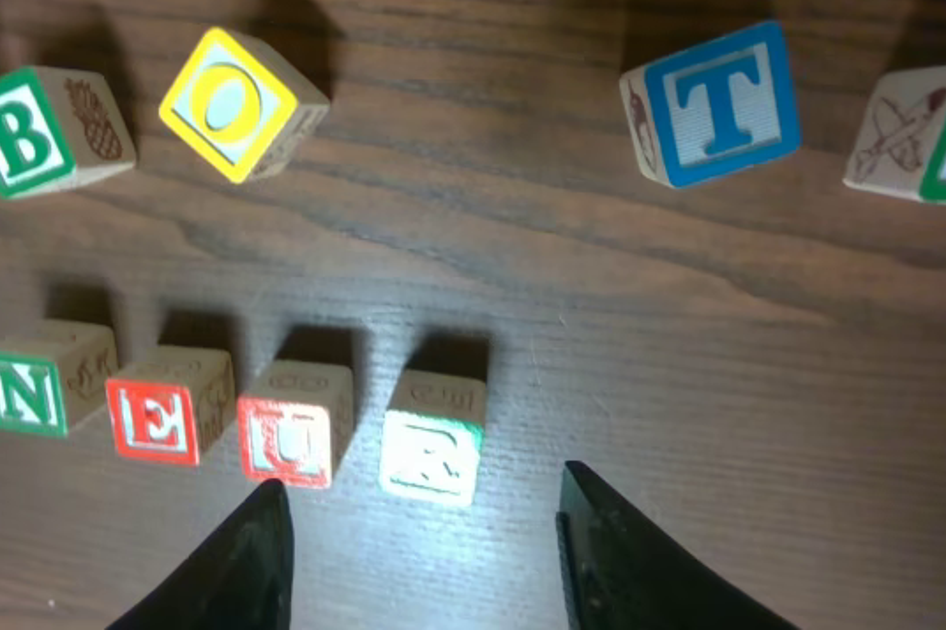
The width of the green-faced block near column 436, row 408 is 0.030 meters.
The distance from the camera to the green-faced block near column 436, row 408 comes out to 0.175 meters.
